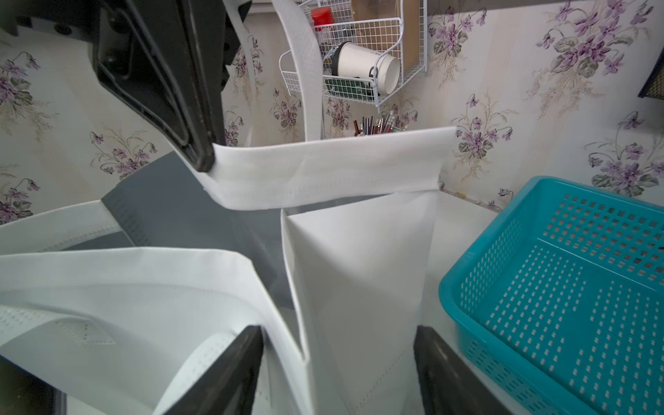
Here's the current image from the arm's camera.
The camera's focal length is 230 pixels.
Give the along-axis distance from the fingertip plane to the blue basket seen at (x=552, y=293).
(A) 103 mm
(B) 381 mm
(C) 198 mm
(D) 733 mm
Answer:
C
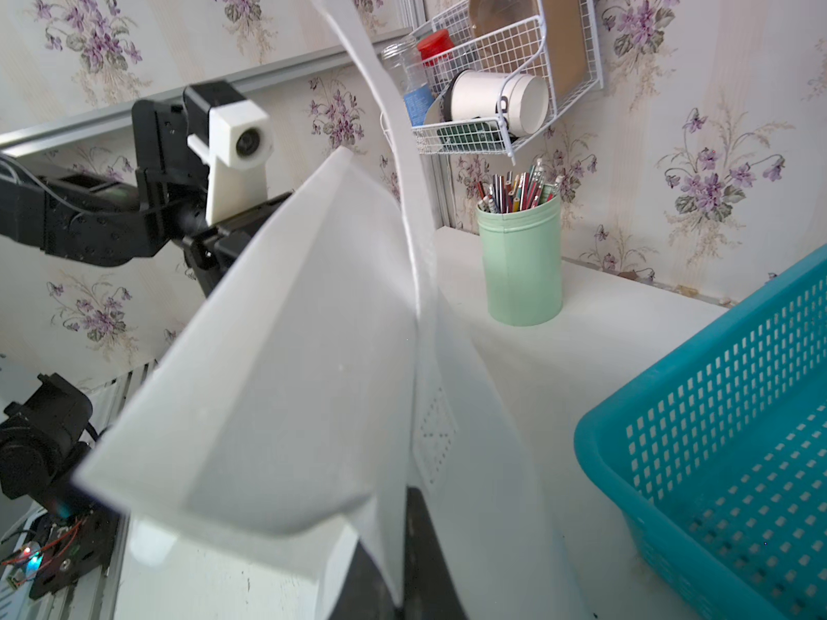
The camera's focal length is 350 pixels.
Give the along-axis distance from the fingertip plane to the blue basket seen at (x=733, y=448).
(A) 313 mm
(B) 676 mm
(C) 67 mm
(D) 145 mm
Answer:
D
